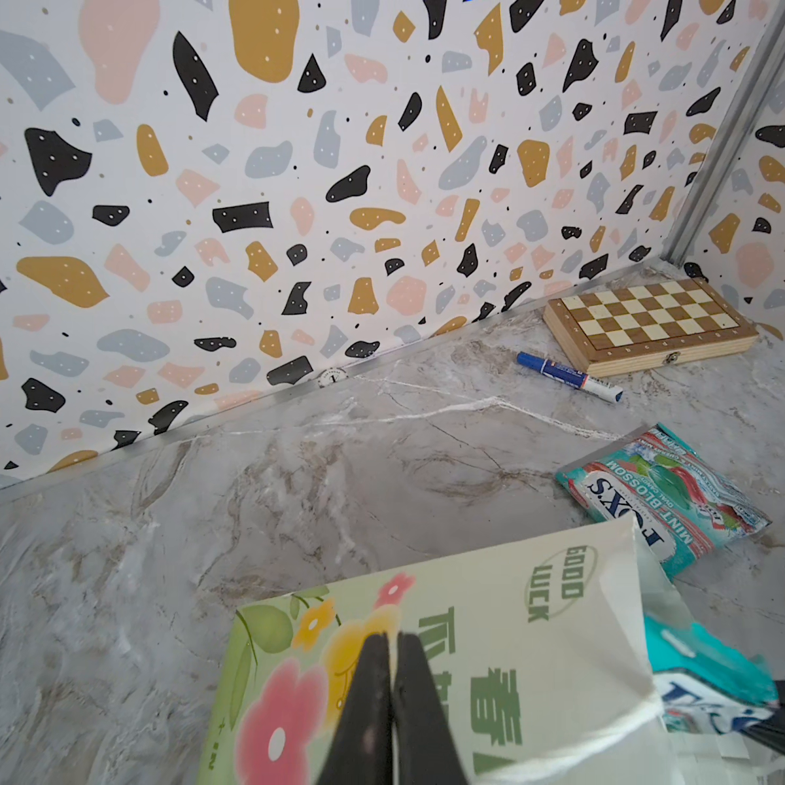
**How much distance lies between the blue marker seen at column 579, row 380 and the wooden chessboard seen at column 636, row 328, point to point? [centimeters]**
11.6cm.

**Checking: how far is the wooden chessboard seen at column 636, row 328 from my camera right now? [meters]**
0.572m.

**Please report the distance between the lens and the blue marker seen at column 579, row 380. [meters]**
0.536m.

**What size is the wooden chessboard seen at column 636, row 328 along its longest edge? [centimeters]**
24.8cm.

